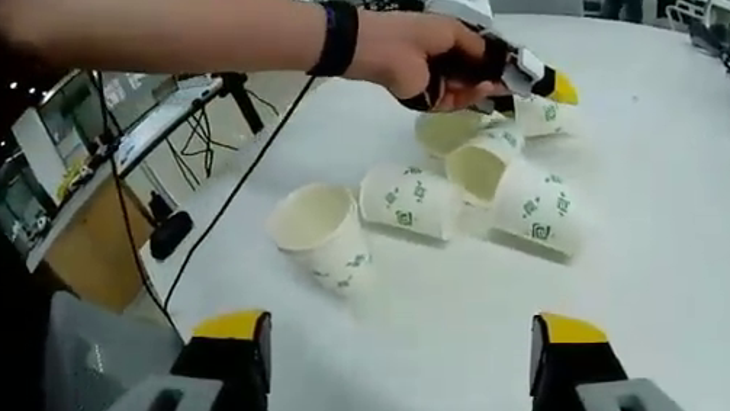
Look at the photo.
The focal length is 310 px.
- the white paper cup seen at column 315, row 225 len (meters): 0.095
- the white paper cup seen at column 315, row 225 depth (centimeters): 25.5
